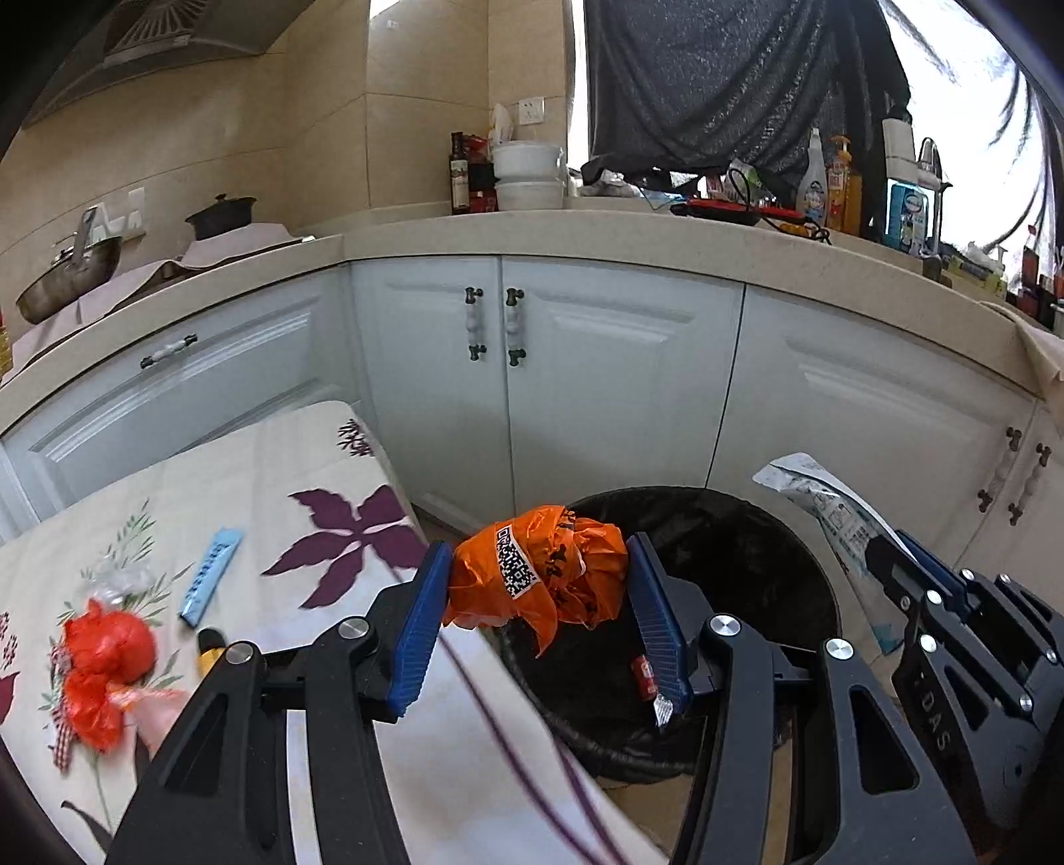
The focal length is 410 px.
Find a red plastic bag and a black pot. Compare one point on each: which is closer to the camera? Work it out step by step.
Red plastic bag: at (548, 565), depth ~ 10.4 cm
Black pot: at (227, 214), depth ~ 62.4 cm
Comparison: 10.4 < 62.4
Closer to the camera: red plastic bag
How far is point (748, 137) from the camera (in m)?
0.69
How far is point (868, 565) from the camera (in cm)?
13.0
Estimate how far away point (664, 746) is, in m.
0.28
